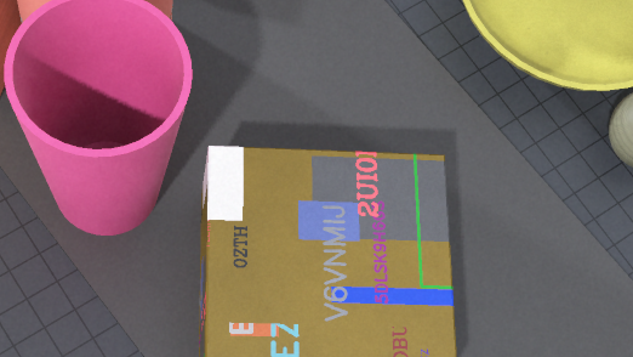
Seen from the camera, the cup @ column 100, row 100 lies at a depth of 49.3 cm.
Between the surface at column 271, row 112 and the surface at column 425, row 264, the greater distance from the camera belongs to the surface at column 271, row 112.
The box @ column 325, row 283 lies at roughly 45.9 cm from the camera.
The camera is separated from the surface at column 351, row 351 by 45.0 cm.
The distance between the lens and the surface at column 275, row 233 is 46.4 cm.
Out of the surface at column 177, row 56 and the surface at column 286, row 132, the one further from the camera is the surface at column 286, row 132.
As far as I can tell, the surface at column 266, row 160 is 47.5 cm from the camera.
